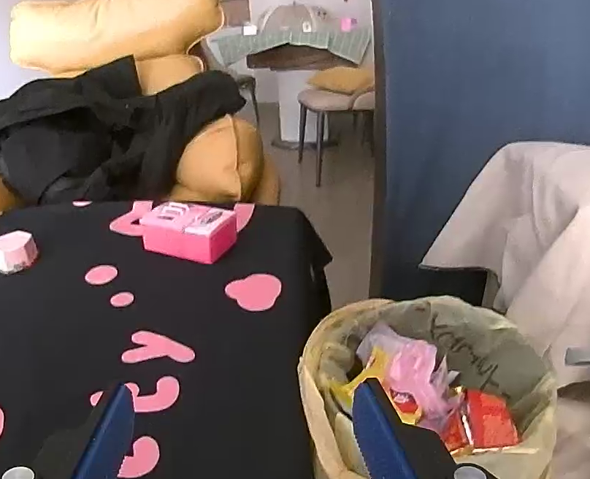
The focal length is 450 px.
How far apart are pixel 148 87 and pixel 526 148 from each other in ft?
3.12

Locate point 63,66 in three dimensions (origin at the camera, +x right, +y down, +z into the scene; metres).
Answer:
(-0.657, -0.522, 1.127)

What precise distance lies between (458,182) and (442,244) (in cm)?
9.3

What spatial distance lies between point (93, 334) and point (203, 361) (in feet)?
0.41

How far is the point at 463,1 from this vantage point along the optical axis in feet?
1.63

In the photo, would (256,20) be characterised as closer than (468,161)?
No

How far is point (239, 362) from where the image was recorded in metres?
0.40

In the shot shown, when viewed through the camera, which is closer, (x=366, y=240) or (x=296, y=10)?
(x=366, y=240)

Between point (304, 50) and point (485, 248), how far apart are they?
2245 mm

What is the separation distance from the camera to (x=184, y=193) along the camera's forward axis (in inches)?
32.53

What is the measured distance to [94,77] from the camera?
105.1 cm

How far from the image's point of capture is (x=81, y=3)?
1.11m

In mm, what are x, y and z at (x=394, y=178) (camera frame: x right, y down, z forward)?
(140, -86, 618)

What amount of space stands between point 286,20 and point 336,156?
100.9 cm

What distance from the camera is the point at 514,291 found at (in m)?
0.45

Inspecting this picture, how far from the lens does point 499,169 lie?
554 mm

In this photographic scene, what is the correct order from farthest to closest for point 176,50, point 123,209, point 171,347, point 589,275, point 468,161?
1. point 176,50
2. point 123,209
3. point 468,161
4. point 171,347
5. point 589,275

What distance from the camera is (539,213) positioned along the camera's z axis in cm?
41.9

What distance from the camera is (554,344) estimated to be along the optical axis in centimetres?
37.7

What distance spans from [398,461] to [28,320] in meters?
0.47

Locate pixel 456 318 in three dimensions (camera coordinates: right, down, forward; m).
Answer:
(0.169, 0.079, 0.444)

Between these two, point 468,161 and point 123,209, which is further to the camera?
point 123,209

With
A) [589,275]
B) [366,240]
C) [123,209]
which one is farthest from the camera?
[366,240]
